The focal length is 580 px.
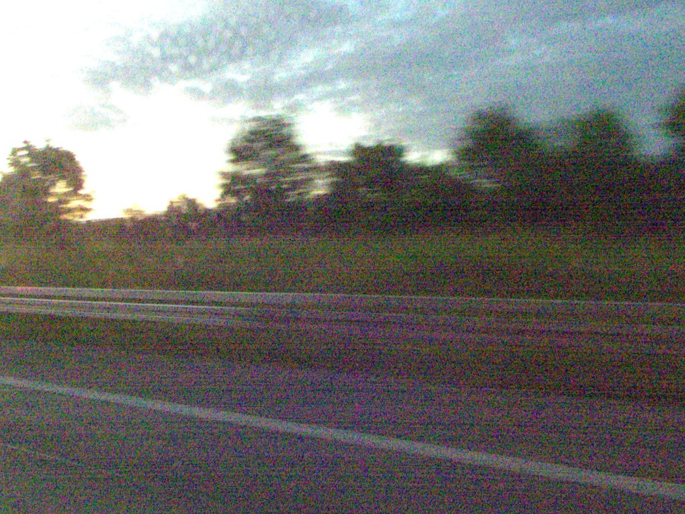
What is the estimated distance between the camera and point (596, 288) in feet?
34.9

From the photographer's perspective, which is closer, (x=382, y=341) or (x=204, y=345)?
(x=382, y=341)

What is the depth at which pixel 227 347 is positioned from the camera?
30.0 feet

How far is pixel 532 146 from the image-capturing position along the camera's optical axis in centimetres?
4196

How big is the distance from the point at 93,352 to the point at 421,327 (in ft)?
17.5

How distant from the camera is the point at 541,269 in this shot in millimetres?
11657

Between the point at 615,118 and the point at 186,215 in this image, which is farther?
the point at 186,215

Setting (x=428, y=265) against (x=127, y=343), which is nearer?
(x=127, y=343)

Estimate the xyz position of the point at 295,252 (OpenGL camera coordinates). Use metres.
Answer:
(-1.30, 0.12, -15.72)

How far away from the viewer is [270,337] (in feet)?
34.7

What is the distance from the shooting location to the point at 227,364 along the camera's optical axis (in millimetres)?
8251

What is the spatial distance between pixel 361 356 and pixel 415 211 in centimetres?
3896

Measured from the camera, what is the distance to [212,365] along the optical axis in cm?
821

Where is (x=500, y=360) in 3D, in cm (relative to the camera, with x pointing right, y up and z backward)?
(198, -127, -773)

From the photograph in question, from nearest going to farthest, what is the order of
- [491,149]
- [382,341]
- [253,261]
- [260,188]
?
[382,341] < [253,261] < [260,188] < [491,149]

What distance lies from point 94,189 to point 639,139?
41877 millimetres

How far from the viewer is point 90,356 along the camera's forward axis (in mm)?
8748

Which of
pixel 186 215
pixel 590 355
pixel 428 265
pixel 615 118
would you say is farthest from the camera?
pixel 186 215

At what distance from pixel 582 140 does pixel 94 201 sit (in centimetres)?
3825

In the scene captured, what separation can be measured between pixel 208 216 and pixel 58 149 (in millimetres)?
21024

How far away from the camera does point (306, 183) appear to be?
28.7 metres

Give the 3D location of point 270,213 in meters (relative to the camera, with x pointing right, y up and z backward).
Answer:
(-3.37, 1.96, -26.80)

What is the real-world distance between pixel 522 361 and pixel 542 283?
13.4ft
